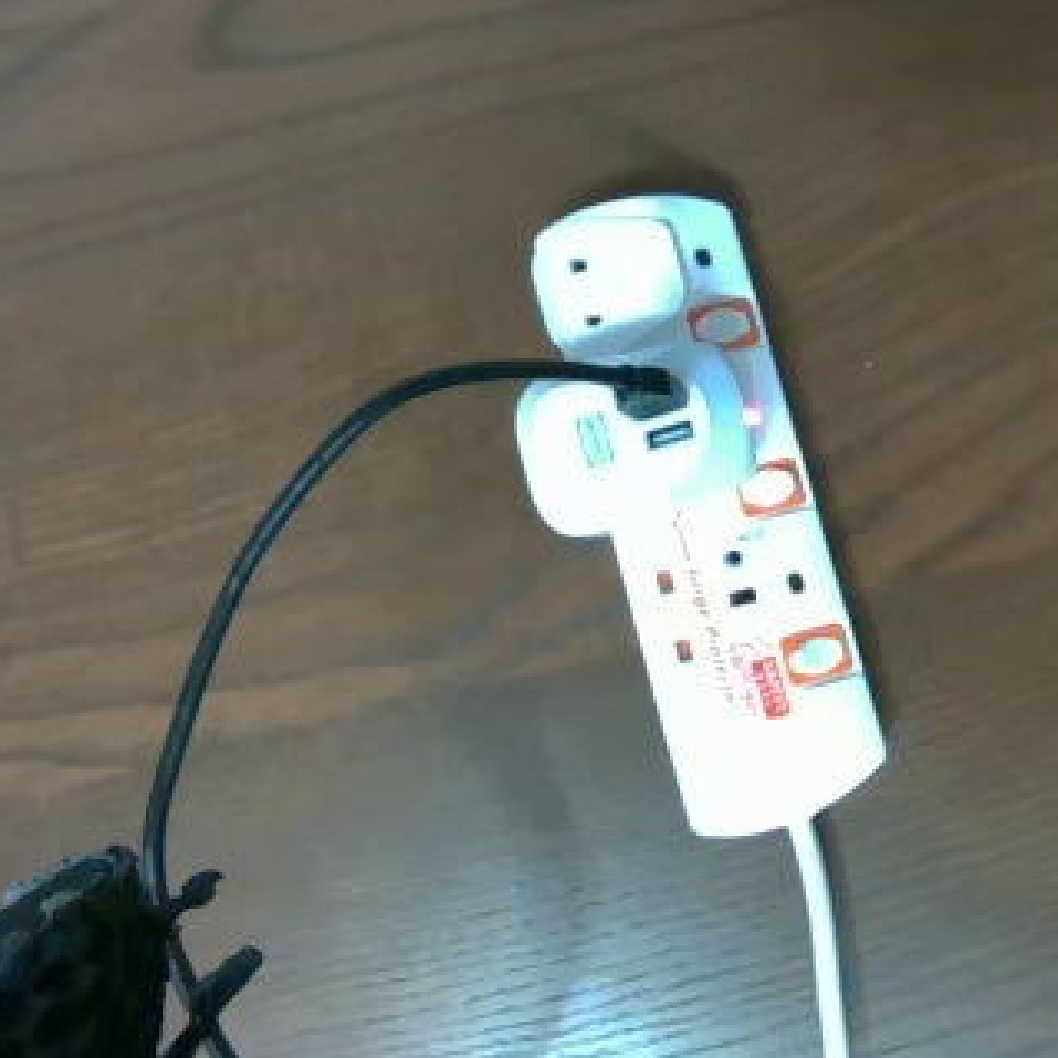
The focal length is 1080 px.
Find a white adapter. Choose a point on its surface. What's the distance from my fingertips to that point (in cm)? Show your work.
Where the fingertips would meet: at (657, 911), depth ≈ 9.5 cm
White adapter: at (658, 472), depth ≈ 31.2 cm
Ahead = object depth - fingertip depth = 31.2 - 9.5 = 21.7 cm
Right of the fingertips ≈ 0.0 cm
Down from the fingertips ≈ -4.7 cm
Total distance = √(ahead² + right² + down²) = √(21.7² + 0.0² + (-4.7)²) = 22.2 cm
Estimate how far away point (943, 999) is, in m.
0.347
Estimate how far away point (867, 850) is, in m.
0.355
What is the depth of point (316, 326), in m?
0.393
